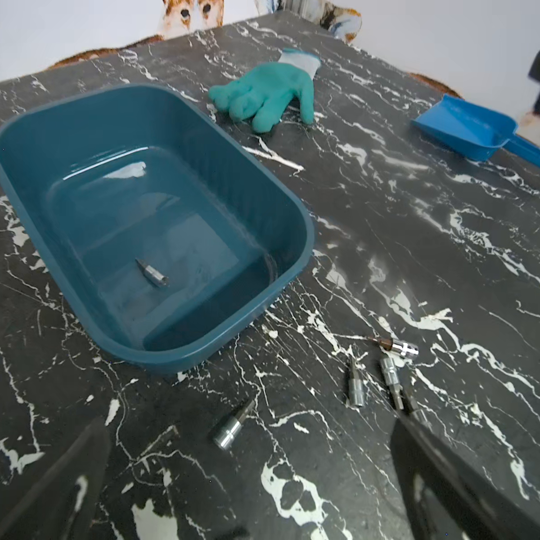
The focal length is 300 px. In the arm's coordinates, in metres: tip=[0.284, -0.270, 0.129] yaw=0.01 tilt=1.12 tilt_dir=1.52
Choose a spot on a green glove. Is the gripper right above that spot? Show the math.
Green glove: at (259, 96)
Spot straight below the gripper: (228, 470)
Error right in the picture: about 0.023 m
Error up in the picture: about 0.385 m
Picture right, in the arm's axes = (cos(yaw), sin(yaw)) = (cos(0.01), sin(0.01)) = (1.000, 0.010)
Picture up, in the arm's axes = (-sin(yaw), cos(yaw)) = (-0.010, 1.000)
Move = error right * picture right + error up * picture up = 0.023 * (1.000, 0.010) + 0.385 * (-0.010, 1.000) = (0.019, 0.385) m
New position = tip + move = (0.284, -0.270) + (0.019, 0.385) = (0.303, 0.115) m
Distance to move = sqrt(0.019^2 + 0.385^2) = 0.385 m
Lined up (within 0.02 m)? 0.385 >= 0.02, so no
